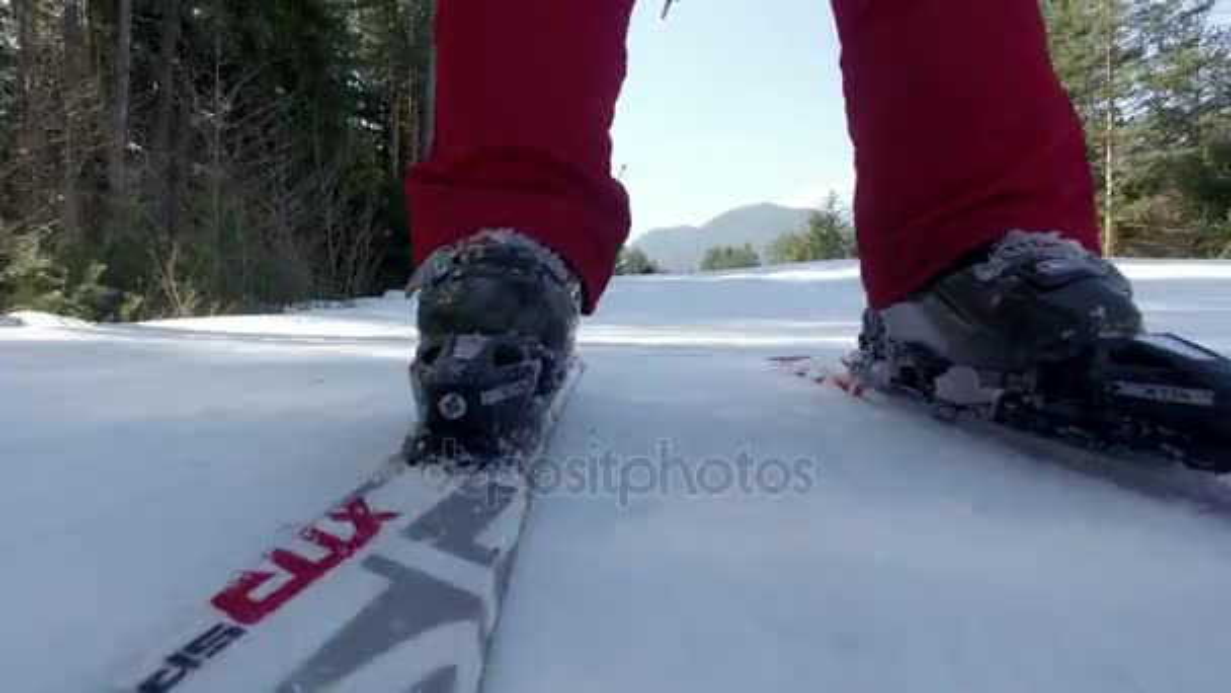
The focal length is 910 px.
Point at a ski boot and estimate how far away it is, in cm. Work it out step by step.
Pixel: (490, 341)
Endpoints: (468, 452), (513, 232)
Span in pixels = sqrt((513 - 468)^2 + (452 - 232)^2) = 225 px
Actual span ≈ 17.0 cm
Distance from the camera = focal length * actual span / span in pixels = 910 * 17.0 / 225 = 68.8 cm
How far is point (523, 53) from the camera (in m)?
0.804
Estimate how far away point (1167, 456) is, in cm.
65.3
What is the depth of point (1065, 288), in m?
0.697
